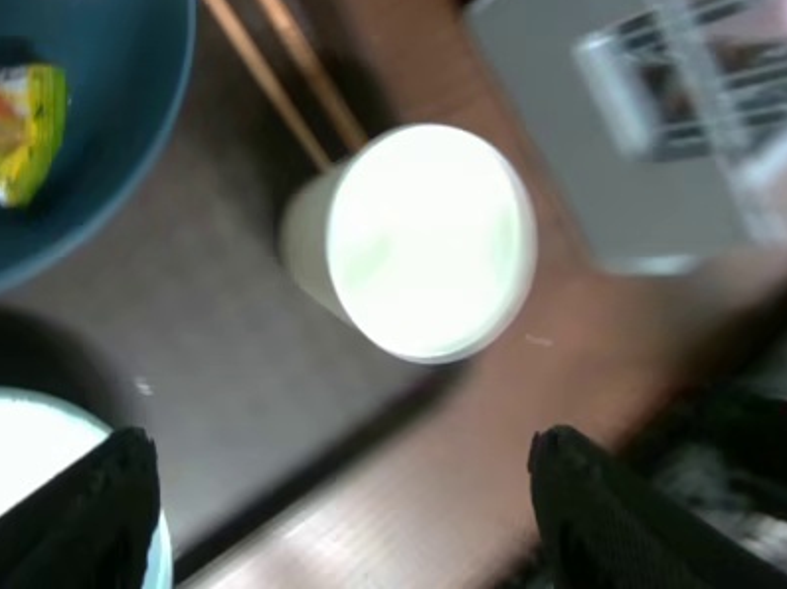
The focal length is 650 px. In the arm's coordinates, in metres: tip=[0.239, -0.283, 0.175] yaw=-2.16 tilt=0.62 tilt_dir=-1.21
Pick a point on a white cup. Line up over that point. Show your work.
White cup: at (408, 240)
Going straight down, the gripper lands at: (165, 329)
Offset right in the image ≈ 0.065 m
Offset up in the image ≈ 0.036 m
Image right, in the arm's axes = (cos(yaw), sin(yaw)) = (cos(-2.16), sin(-2.16)) = (-0.556, -0.831)
Image up, in the arm's axes = (-sin(yaw), cos(yaw)) = (0.831, -0.556)
Move = offset right × image right + offset up × image up = 0.065 × (-0.556, -0.831) + 0.036 × (0.831, -0.556) = (-0.006, -0.074) m
Target = tip + move = (0.239, -0.283) + (-0.006, -0.074) = (0.233, -0.357) m
Distance to move = √((-0.006)² + (-0.074)²) = 0.074 m
Already lined up (within 0.02 m)? 0.074 ≥ 0.02, so no
